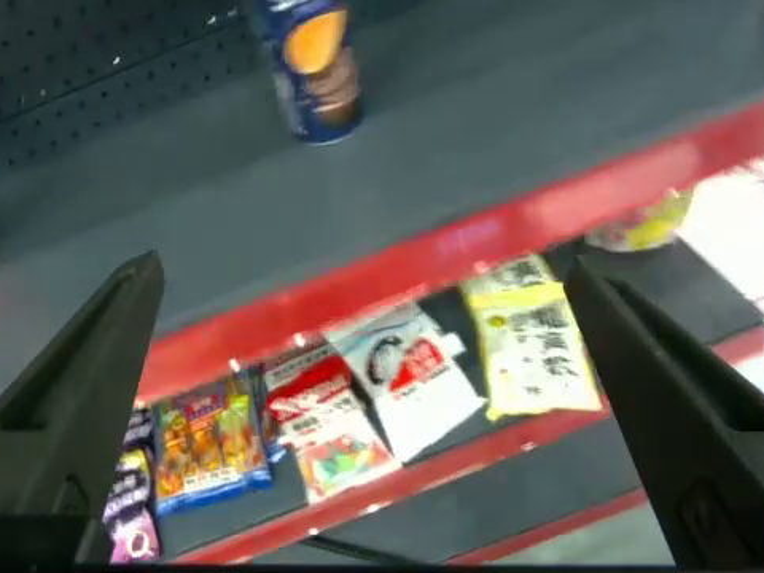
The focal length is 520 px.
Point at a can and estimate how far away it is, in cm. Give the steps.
Position in the image: (303, 32)
Endpoints: (272, 74), (354, 61)
Size in pixels = √((354 - 272)² + (74 - 61)²) = 83 px
Actual size ≈ 6.2 cm
Distance = focal length · actual size / size in pixels = 520 · 6.2 / 83 = 38.8 cm
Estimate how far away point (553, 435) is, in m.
0.69
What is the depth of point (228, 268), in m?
0.37
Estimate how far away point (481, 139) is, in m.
0.38
